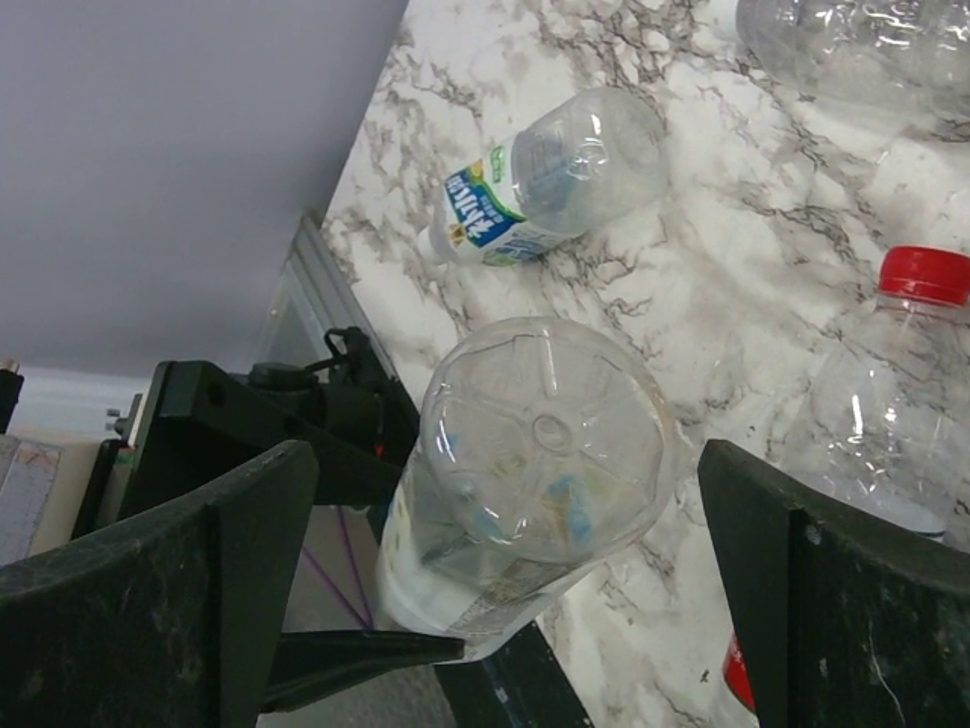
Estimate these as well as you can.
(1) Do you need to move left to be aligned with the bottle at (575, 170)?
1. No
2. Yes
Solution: 1
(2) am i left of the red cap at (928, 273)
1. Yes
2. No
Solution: 1
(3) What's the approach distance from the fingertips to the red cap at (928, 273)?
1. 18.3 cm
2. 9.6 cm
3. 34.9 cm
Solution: 2
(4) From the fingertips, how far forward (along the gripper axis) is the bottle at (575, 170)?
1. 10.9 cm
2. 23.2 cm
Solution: 2
